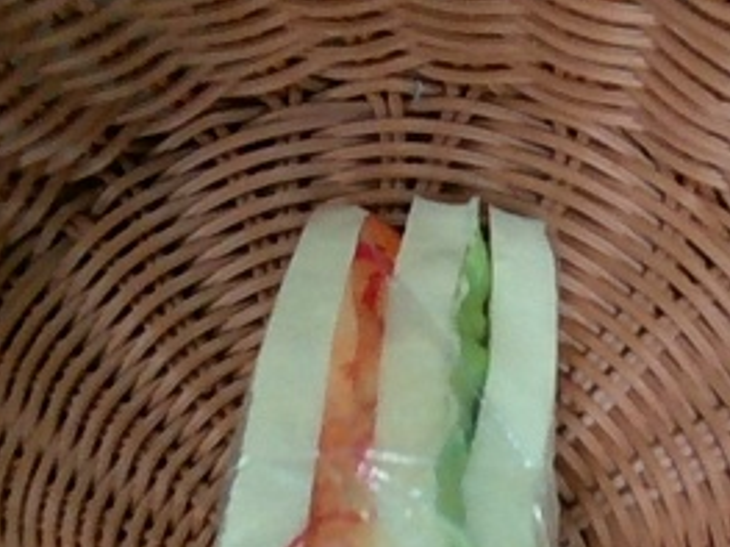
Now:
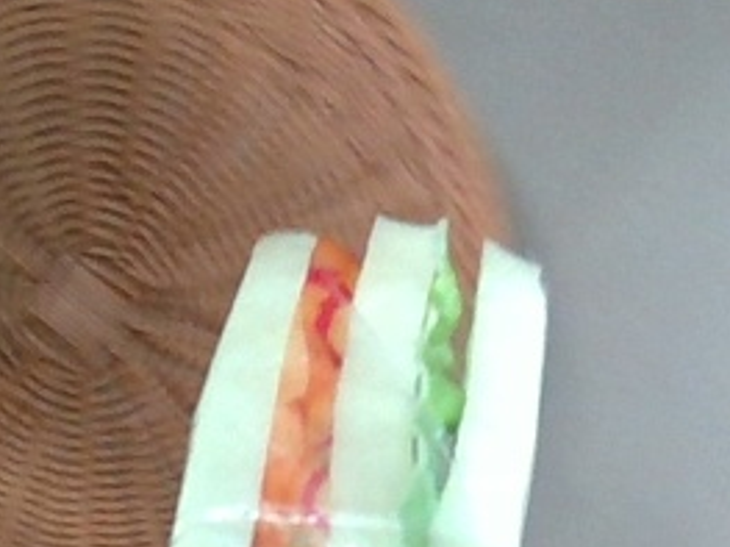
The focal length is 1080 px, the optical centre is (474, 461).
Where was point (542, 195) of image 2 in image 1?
out of view
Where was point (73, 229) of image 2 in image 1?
hidden
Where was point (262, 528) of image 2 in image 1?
moved
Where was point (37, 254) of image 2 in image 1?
hidden
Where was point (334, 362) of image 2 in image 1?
moved
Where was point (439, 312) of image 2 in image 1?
moved
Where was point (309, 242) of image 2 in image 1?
moved
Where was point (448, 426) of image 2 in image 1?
moved
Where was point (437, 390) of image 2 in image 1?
moved
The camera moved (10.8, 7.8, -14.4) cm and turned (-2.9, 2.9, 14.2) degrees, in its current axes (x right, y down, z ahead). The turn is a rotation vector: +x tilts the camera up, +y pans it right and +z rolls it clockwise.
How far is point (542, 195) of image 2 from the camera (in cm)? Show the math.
Same point in image 1: out of view, so can't triangulate
Estimated depth ≈ 37.6 cm
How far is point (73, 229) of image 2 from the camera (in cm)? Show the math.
Same point in image 1: hidden, so can't triangulate
Estimated depth ≈ 37.1 cm
